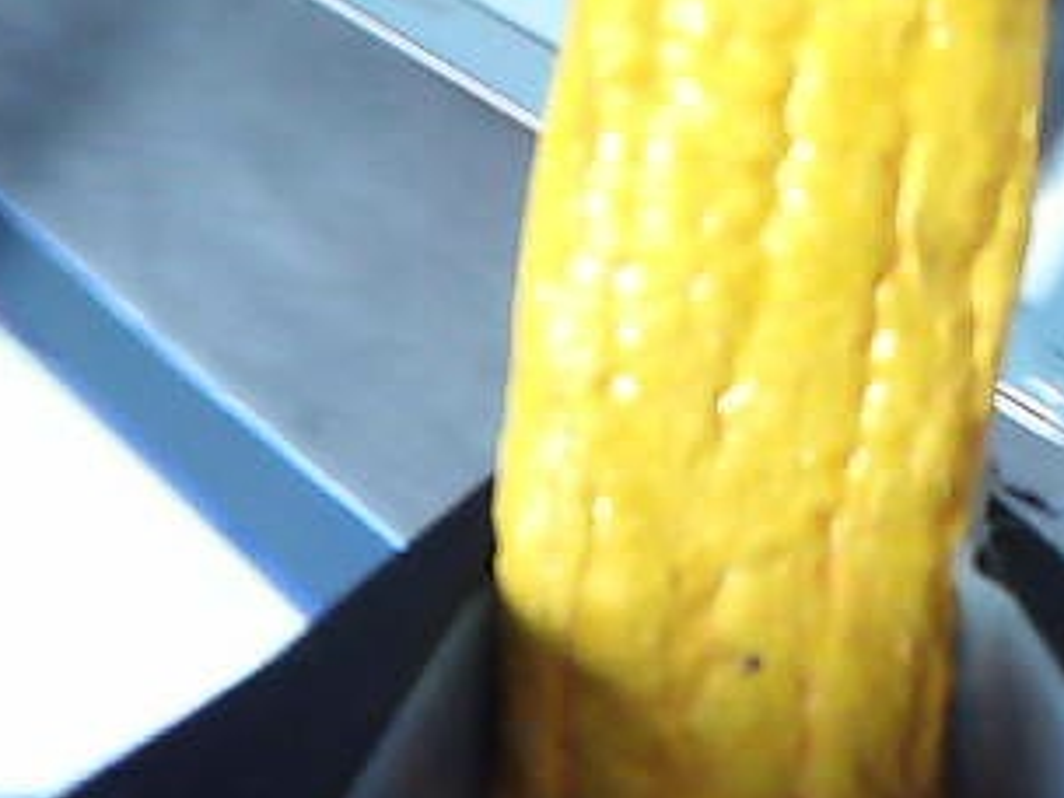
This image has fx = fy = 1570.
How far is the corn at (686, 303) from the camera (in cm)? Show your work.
Physical size ≈ 3.3 cm
Edges: (516, 283), (1002, 342)
Size in pixels = √((1002 - 516)² + (342 - 283)²) = 490 px
Depth = focal length · physical size / size in pixels = 1570 · 3.3 / 490 = 10.6 cm
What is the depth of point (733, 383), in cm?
10.4
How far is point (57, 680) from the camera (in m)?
0.426
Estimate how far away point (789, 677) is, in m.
0.104
